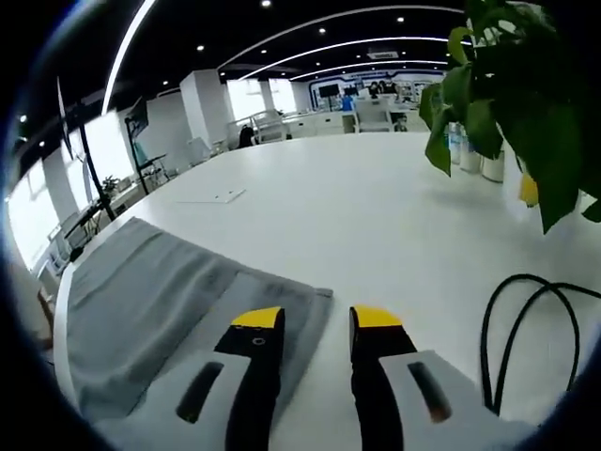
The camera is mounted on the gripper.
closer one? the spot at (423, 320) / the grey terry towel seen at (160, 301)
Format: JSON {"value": "spot at (423, 320)"}
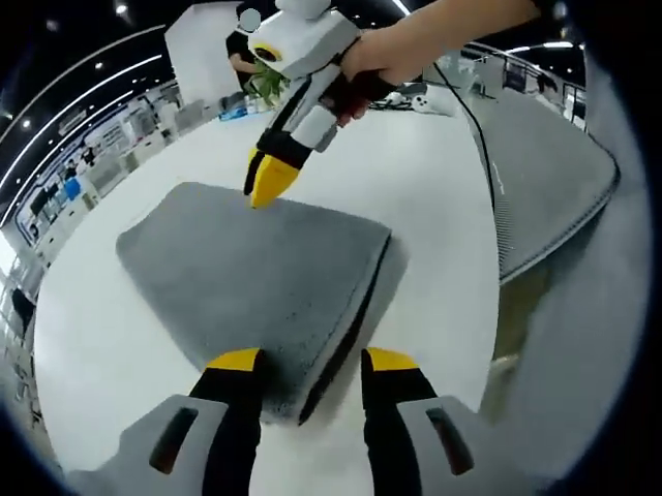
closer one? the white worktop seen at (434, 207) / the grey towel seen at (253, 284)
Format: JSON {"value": "grey towel"}
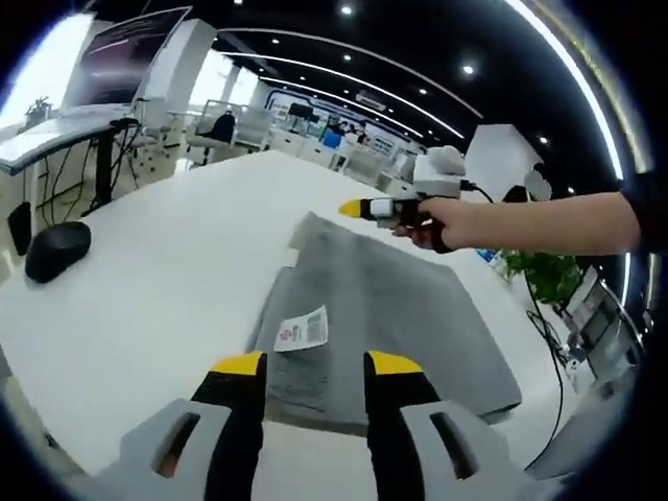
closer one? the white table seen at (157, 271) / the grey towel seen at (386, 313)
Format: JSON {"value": "white table"}
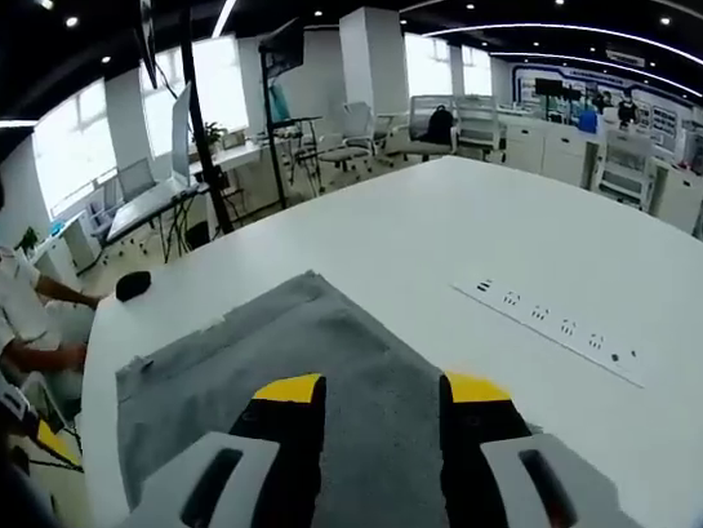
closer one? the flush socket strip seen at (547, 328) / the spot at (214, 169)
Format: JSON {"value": "flush socket strip seen at (547, 328)"}
